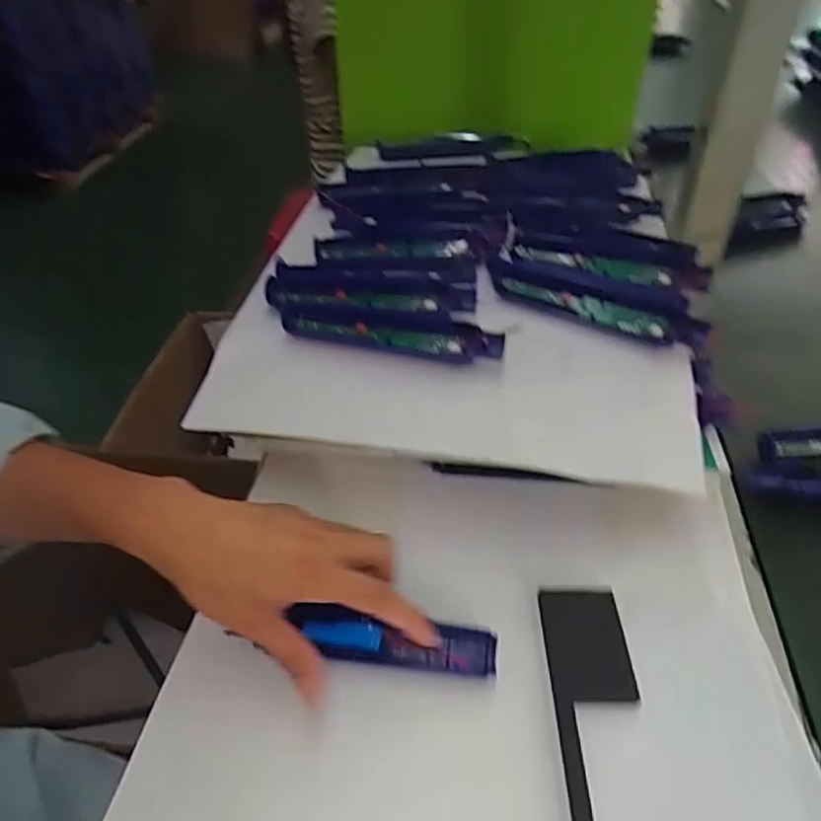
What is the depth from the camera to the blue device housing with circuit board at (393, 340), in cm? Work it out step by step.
Edge pixels: (281, 318), (504, 349)
Physical size across the view ≈ 17.7 cm
Size in the image = √((504 − 281)² + (349 − 318)²) = 225 px
Focal length ≈ 620 px
Depth = focal length × physical size / size in the image = 620 × 17.7 / 225 = 48.8 cm
